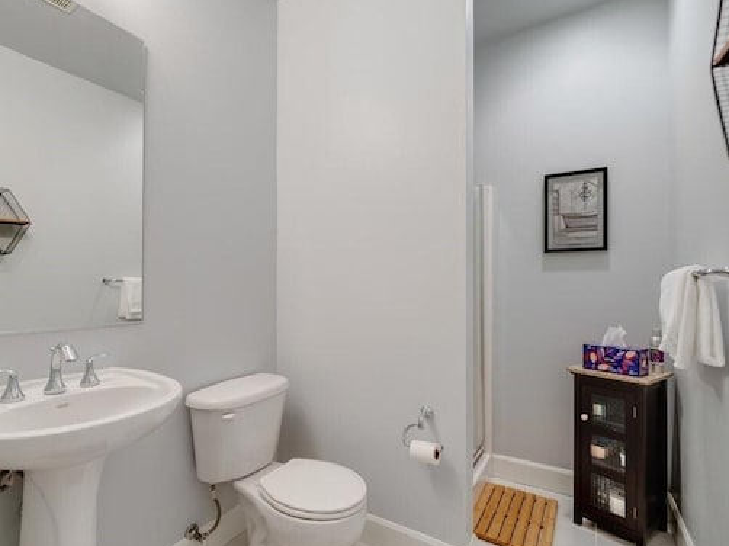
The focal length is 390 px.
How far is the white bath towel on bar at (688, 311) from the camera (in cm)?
133.9
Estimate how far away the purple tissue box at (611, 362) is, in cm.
184.6
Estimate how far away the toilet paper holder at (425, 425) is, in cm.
164.6
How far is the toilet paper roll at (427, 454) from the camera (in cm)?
155.1
